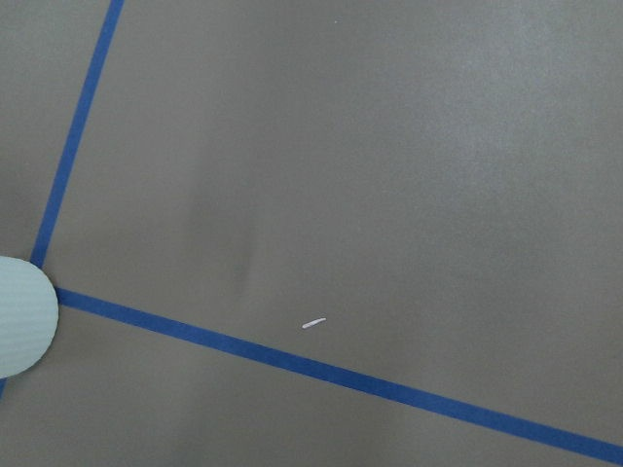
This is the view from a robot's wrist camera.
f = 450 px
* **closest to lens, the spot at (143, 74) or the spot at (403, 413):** The spot at (403, 413)
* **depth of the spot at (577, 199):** 26.6 cm
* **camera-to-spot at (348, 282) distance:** 27.4 cm
